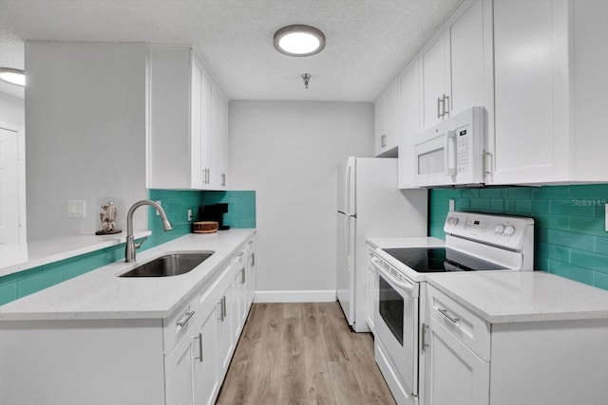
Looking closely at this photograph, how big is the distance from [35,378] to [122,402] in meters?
0.32

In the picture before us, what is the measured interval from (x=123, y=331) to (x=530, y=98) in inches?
70.6

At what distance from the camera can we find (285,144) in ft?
11.9

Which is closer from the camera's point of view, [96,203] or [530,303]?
[530,303]

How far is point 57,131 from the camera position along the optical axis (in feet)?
6.98

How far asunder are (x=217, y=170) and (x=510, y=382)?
2.73m

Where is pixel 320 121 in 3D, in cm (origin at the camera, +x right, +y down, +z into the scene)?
(20, -96, 364)

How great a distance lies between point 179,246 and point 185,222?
2.39 ft

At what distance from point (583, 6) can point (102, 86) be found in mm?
2631

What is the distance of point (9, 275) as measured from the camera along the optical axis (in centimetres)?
118

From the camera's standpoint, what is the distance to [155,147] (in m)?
2.25

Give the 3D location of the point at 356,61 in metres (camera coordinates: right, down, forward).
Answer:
(0.43, -1.15, 2.47)

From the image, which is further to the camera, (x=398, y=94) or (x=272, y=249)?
(x=272, y=249)

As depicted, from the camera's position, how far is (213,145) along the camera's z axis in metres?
2.92

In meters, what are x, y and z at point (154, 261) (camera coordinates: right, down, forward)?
(-0.97, 0.38, 1.97)

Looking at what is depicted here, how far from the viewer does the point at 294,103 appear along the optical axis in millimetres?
3623

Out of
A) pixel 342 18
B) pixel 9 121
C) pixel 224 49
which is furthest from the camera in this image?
pixel 9 121

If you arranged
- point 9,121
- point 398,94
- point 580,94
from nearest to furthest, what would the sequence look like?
point 580,94 < point 398,94 < point 9,121

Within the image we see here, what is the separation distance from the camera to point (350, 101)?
361 centimetres

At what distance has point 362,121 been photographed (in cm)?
366

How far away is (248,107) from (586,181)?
3.18m

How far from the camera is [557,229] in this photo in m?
1.47

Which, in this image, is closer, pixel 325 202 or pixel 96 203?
pixel 96 203
